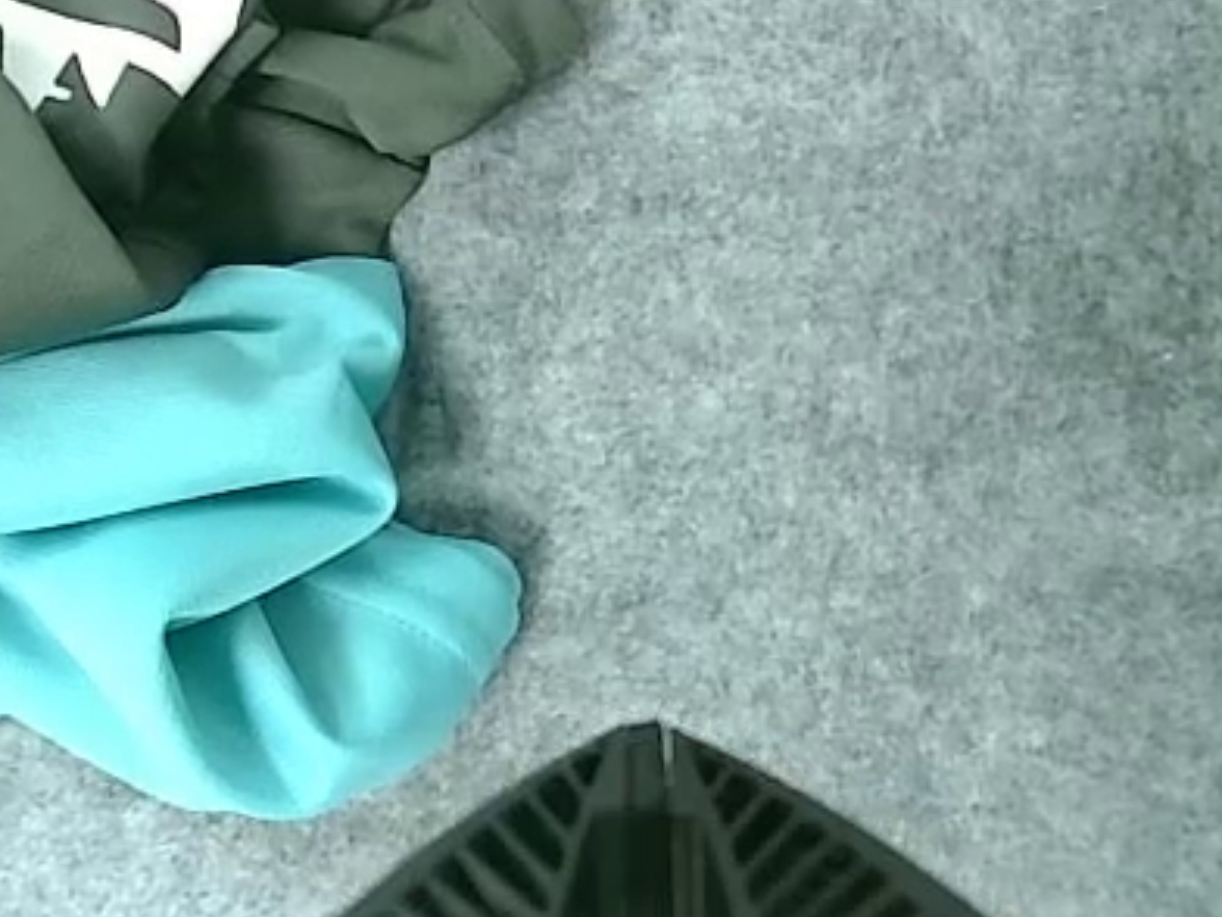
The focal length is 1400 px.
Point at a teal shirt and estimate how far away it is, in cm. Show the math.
Location: (135, 559)
Opposite edges: (52, 354), (183, 807)
Span in pixels = sqrt((183 - 52)^2 + (807 - 354)^2) = 472 px
Actual span ≈ 7.8 cm
Distance from the camera = focal length * actual span / span in pixels = 1400 * 7.8 / 472 = 23.1 cm
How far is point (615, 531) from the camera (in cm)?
27.6
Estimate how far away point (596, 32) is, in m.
0.277
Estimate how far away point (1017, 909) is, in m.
0.269
